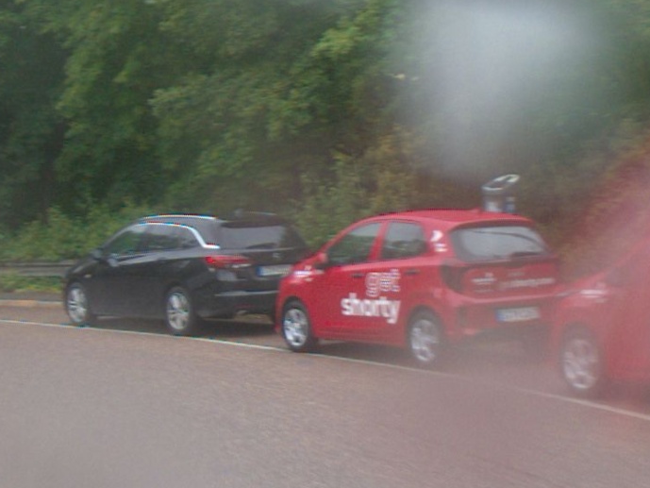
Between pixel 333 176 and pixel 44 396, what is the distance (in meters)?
14.3

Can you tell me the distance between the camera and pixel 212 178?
29845 millimetres

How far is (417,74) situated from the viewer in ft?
78.8

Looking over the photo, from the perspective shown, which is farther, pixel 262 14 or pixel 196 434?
pixel 262 14

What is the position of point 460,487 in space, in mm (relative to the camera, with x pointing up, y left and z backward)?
(-1346, -788, -8833)

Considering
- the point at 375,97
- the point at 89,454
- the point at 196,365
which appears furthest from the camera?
the point at 375,97

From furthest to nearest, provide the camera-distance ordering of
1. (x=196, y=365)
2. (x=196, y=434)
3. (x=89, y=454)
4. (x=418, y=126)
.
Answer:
(x=418, y=126)
(x=196, y=365)
(x=196, y=434)
(x=89, y=454)

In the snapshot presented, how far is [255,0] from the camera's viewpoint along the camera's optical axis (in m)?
28.0

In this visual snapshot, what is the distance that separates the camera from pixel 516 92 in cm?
2056

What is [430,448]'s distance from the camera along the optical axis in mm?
10148

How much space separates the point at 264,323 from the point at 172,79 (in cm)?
1292

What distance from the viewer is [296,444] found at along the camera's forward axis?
10.6 m

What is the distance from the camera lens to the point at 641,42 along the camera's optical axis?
19.6m

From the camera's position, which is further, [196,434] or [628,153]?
[628,153]

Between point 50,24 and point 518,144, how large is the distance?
13279 mm

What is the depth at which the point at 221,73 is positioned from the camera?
26154mm

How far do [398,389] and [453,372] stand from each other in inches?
52.6

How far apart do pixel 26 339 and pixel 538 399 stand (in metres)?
8.90

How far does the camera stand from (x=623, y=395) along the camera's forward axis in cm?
1247

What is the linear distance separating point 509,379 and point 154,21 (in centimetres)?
1575

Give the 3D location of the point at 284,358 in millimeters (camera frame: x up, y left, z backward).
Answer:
(-1144, 429, -16025)

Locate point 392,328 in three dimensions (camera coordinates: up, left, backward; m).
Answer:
(-0.82, -0.69, -15.41)

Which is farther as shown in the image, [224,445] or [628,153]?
[628,153]
